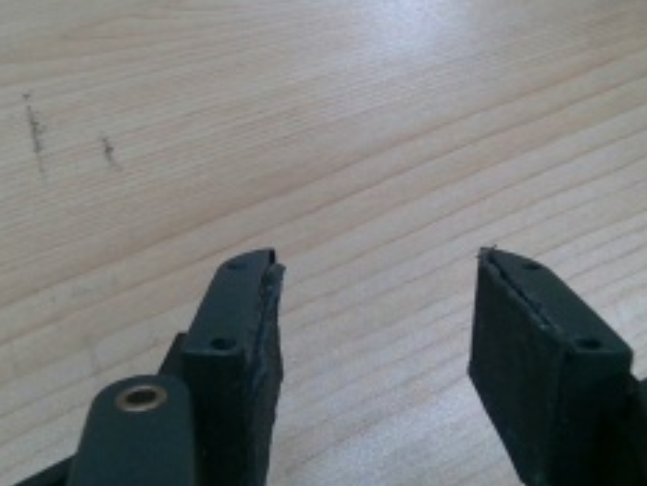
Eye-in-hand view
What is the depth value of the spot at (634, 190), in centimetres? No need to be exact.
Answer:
18 centimetres
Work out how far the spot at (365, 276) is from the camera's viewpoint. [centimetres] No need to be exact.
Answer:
17 centimetres
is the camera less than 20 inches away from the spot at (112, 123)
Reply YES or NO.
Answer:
YES
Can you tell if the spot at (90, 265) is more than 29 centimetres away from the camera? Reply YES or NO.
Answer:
NO
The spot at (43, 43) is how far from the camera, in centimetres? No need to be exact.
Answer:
22 centimetres
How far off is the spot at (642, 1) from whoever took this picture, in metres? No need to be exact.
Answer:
0.24 metres
